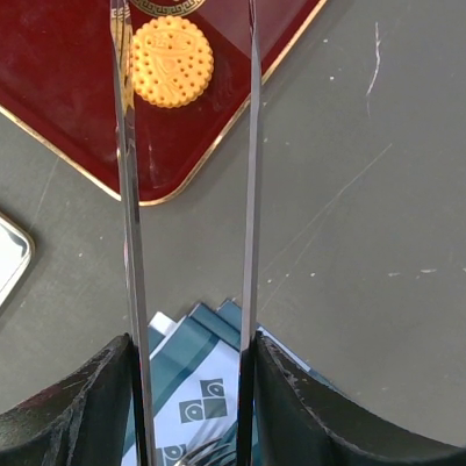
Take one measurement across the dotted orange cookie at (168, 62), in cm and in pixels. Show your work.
Actual size ~ 4.4 cm
Opposite edges: (134, 62), (213, 62)
Size in pixels = 213 - 134 = 79 px
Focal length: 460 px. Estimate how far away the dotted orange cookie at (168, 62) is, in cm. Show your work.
Depth = focal length * actual size / size in pixels = 460 * 4.4 / 79 = 25.6 cm
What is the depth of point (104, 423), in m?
0.10
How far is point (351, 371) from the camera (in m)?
0.30
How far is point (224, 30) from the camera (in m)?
0.26
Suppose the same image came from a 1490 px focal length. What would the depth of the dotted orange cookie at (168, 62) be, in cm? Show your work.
Depth = focal length * actual size / size in pixels = 1490 * 4.4 / 79 = 83.0 cm
